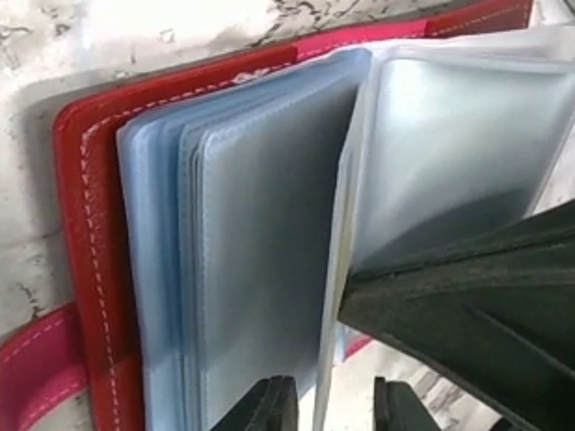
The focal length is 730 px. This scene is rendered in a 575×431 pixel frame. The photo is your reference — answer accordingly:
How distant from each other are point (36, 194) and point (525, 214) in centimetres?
15.0

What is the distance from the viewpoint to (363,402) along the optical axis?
0.258 metres

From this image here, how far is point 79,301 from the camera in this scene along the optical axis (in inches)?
5.67

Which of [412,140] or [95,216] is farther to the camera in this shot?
[412,140]

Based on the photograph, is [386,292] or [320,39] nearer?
[320,39]

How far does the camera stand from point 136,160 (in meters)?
0.134

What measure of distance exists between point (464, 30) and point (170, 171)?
0.339 ft

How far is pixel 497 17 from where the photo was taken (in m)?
0.214

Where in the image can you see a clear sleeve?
(464, 158)

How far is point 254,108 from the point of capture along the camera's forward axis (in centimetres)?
14.8

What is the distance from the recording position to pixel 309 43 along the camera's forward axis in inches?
6.58

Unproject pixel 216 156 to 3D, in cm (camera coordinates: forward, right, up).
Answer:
(14.1, -1.3, 1.1)

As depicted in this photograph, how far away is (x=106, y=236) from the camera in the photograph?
5.53 inches

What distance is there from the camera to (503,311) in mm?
191

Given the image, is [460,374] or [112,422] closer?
[112,422]

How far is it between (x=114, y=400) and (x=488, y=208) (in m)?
0.122

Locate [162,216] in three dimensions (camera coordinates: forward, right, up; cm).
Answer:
(14.2, -2.3, 0.0)

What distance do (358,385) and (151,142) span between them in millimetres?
144
